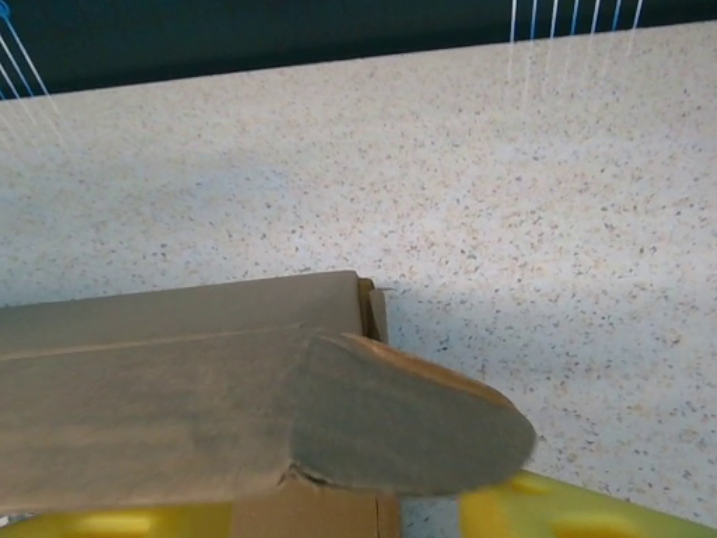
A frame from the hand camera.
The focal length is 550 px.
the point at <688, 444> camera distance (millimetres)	237
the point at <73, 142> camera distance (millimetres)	499
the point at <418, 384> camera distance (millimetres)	90
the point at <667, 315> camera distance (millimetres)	284
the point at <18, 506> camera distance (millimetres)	63
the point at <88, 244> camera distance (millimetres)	387
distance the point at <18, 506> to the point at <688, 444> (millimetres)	256
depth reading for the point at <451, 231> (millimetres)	349
